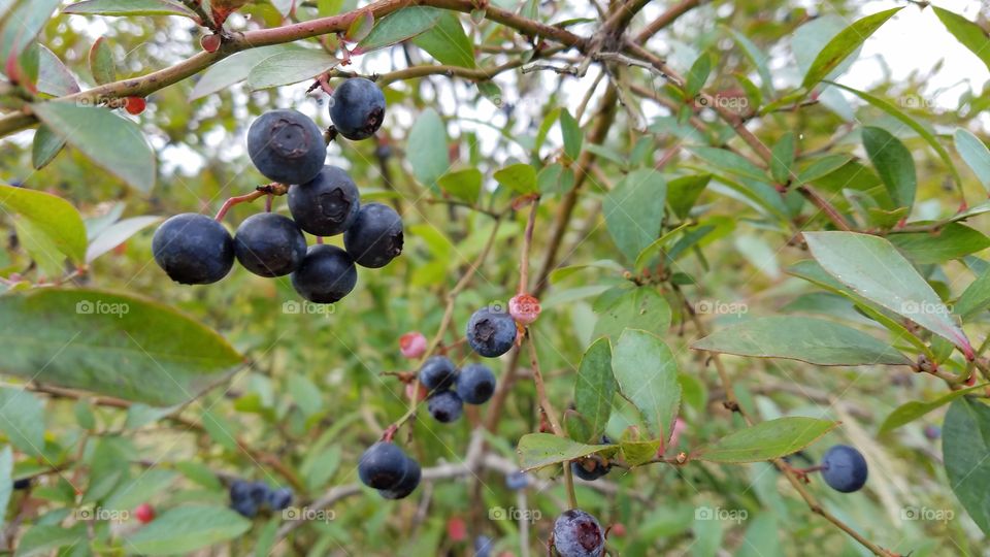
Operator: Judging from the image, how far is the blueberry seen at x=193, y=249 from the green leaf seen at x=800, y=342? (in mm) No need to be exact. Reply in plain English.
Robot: About 86 mm.
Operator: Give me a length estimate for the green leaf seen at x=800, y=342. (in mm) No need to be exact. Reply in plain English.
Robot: Maybe 31 mm.
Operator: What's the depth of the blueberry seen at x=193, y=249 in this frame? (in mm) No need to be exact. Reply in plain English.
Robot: 94 mm.
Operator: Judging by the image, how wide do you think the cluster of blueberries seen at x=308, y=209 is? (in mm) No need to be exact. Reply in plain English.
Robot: 36 mm wide.
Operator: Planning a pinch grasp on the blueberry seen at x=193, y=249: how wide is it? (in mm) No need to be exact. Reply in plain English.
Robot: Looks like 12 mm.
